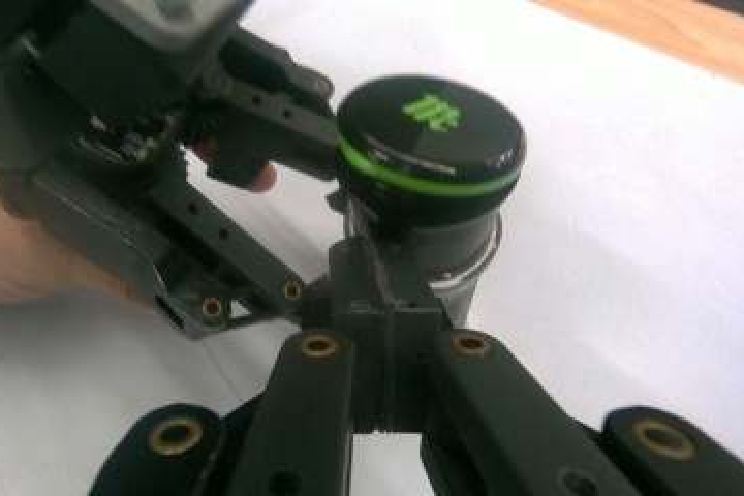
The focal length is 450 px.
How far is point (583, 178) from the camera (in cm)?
21.5
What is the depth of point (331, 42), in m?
0.30
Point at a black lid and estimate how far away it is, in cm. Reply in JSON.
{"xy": [430, 137], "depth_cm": 8.8}
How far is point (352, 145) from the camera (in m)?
0.09
